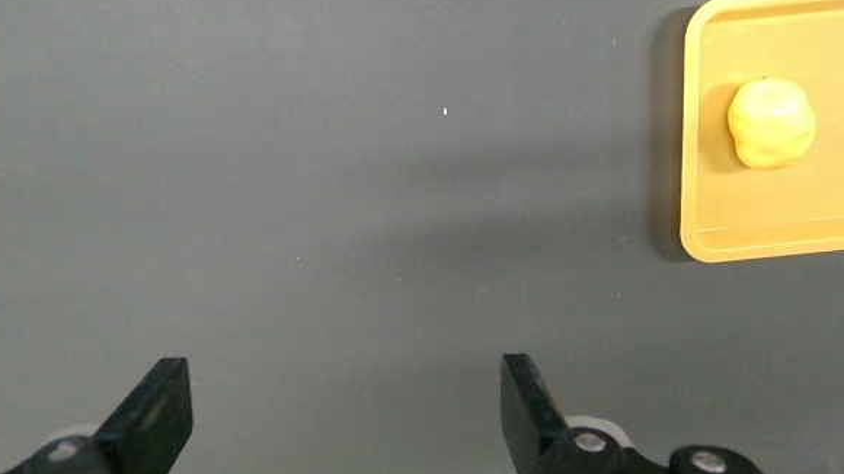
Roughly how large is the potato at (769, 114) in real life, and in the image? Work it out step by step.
True size ≈ 8.8 cm
Opposite edges: (759, 79), (784, 167)
Apparent size = √((784 − 759)² + (167 − 79)²) = 91 px
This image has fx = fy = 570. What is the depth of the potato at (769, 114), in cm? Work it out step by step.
Depth = focal length × true size ÷ apparent size = 570 × 8.8 ÷ 91 = 55.1 cm
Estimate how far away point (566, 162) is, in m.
0.577
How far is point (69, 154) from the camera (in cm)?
57.5
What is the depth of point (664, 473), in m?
0.104
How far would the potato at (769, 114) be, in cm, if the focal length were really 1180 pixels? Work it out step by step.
Depth = focal length × true size ÷ apparent size = 1180 × 8.8 ÷ 91 = 114.1 cm
